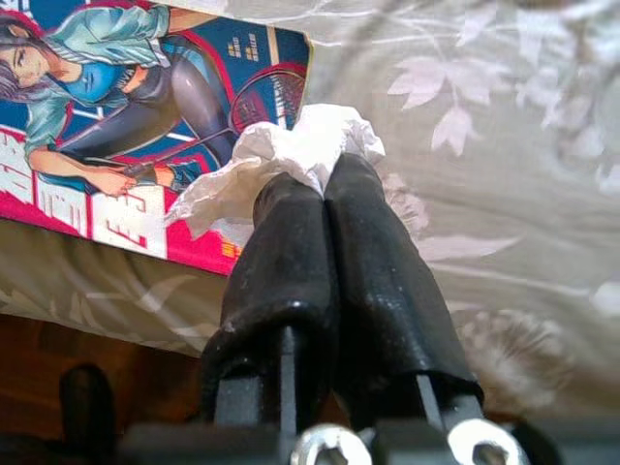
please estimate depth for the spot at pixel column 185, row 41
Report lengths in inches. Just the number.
8.9
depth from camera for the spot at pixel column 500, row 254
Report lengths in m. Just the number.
0.240
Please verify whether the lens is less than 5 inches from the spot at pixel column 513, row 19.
no
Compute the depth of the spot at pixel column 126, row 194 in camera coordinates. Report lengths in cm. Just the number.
22.3
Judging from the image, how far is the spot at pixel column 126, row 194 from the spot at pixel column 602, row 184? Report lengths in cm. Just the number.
29.3
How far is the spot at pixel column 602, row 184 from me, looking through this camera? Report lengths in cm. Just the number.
24.5
